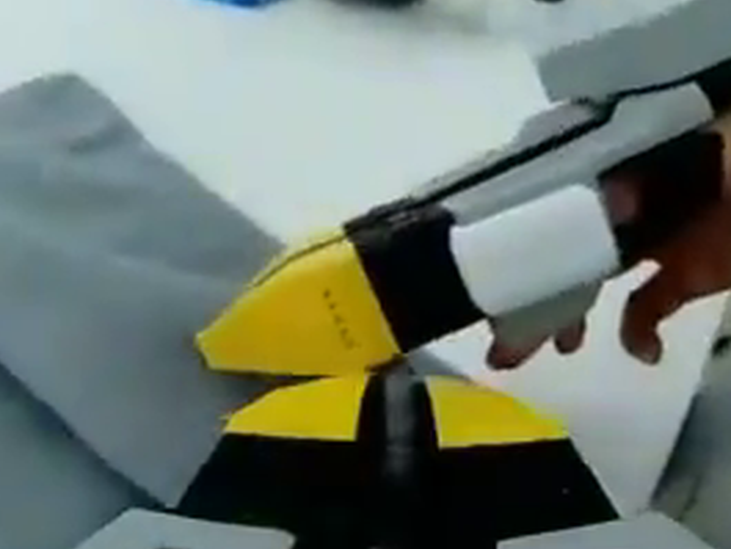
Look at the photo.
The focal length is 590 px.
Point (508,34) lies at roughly 28.8 inches from the camera.
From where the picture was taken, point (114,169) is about 10.7 inches away.
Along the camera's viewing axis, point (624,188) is 4.8 inches out.
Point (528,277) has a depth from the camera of 4.6 inches.
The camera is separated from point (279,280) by 5.0 inches.
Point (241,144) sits 13.8 inches from the camera.
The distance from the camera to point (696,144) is 4.6 inches.
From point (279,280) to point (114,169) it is 7.4 inches.
